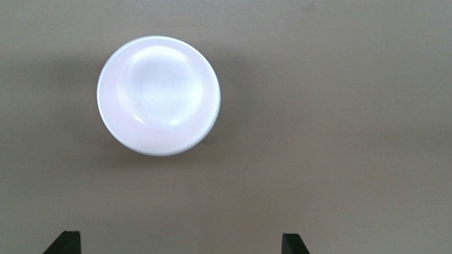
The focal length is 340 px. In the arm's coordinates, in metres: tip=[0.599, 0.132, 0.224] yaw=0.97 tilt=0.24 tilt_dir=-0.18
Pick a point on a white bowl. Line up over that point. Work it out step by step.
White bowl: pixel (159, 93)
Spot straight below the gripper: (174, 105)
Error right in the image ≈ -0.016 m
Error up in the image ≈ 0.014 m
Image right, in the arm's axes = (cos(yaw), sin(yaw)) = (cos(0.97), sin(0.97)) = (0.565, 0.825)
Image up, in the arm's axes = (-sin(yaw), cos(yaw)) = (-0.825, 0.565)
Move = error right × image right + error up × image up = -0.016 × (0.565, 0.825) + 0.014 × (-0.825, 0.565) = (-0.021, -0.005) m
Target = tip + move = (0.599, 0.132) + (-0.021, -0.005) = (0.578, 0.127) m
Distance to move = √((-0.021)² + (-0.005)²) = 0.022 m
Lined up already (within 0.02 m)? 0.022 ≥ 0.02, so no
